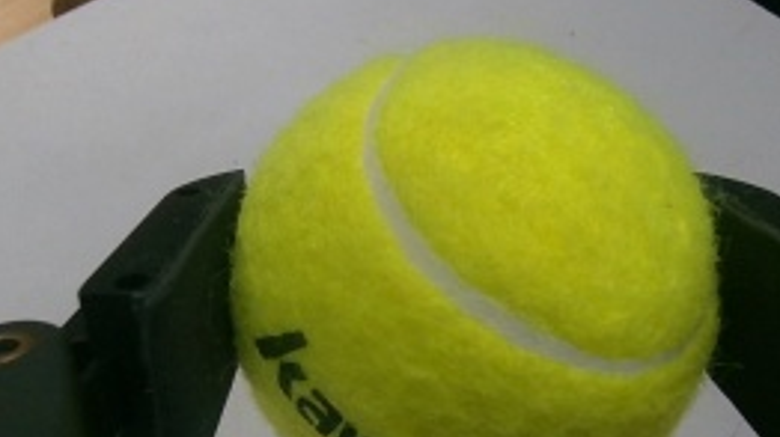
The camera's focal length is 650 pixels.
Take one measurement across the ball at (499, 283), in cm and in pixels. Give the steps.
Actual size ≈ 6.5 cm
Edge pixels: (233, 283), (715, 283)
Size in the image = 715 - 233 = 482 px
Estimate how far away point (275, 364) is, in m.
0.085
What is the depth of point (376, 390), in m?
0.076
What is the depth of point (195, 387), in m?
0.086
